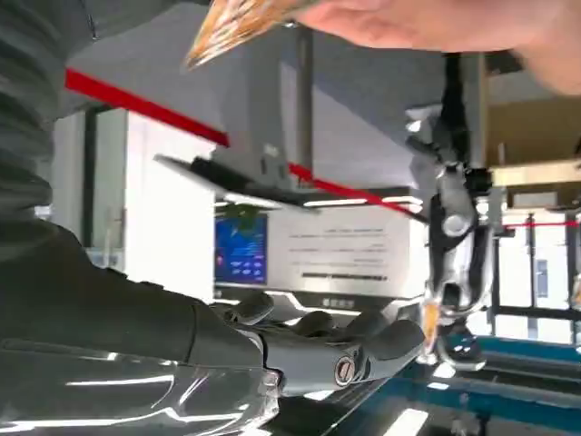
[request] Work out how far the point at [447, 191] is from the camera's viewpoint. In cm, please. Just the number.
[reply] 153.5
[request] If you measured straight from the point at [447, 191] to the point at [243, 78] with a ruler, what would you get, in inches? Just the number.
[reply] 35.2
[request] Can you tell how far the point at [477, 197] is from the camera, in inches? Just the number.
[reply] 65.1
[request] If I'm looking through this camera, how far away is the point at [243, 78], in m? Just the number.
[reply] 1.203
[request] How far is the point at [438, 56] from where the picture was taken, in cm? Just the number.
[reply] 235.4
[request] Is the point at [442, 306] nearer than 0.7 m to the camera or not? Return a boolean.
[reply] False
